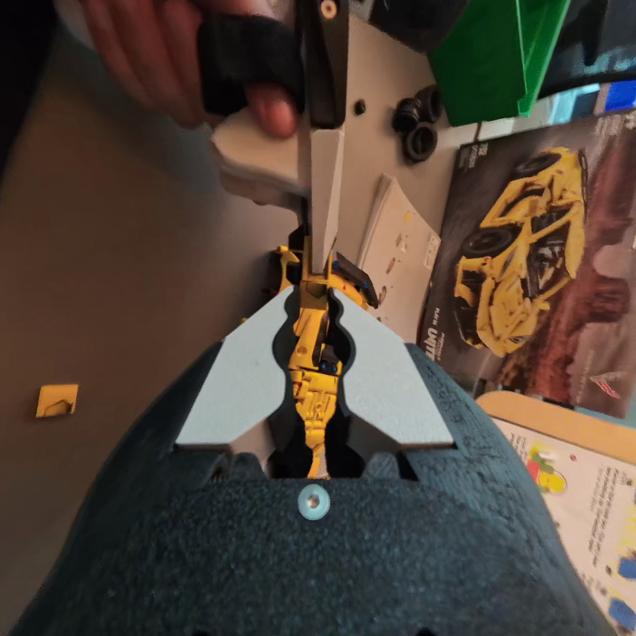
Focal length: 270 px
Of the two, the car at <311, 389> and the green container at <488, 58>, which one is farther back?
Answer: green container
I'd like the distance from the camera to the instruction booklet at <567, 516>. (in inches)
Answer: 13.2
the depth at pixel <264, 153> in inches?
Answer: 4.7
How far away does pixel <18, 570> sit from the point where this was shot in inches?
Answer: 6.5
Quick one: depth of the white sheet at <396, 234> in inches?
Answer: 14.7
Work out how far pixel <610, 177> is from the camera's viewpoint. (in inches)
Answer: 13.2
